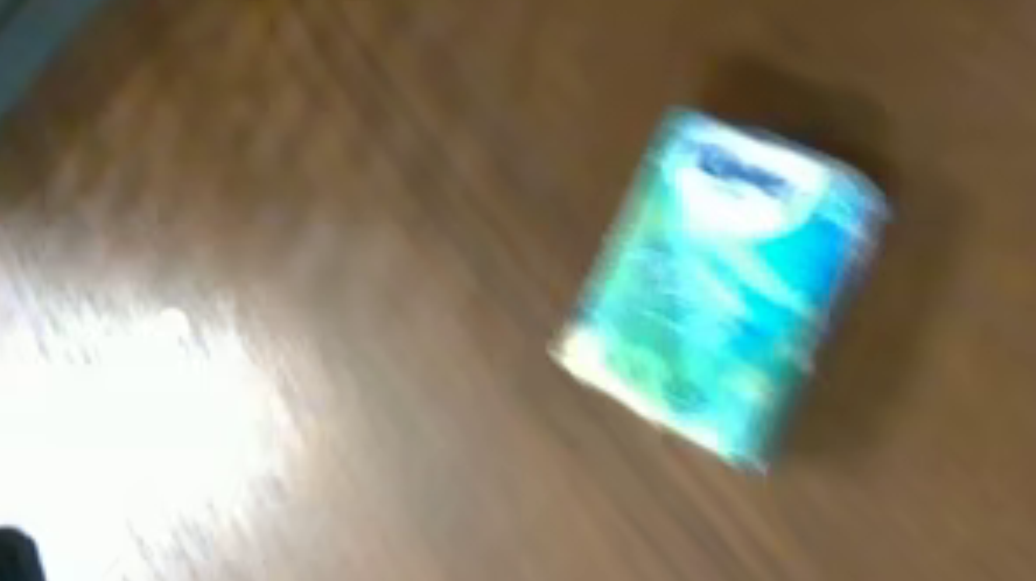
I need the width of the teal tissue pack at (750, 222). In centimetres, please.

5.8 cm

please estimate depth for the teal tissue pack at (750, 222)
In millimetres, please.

279 mm

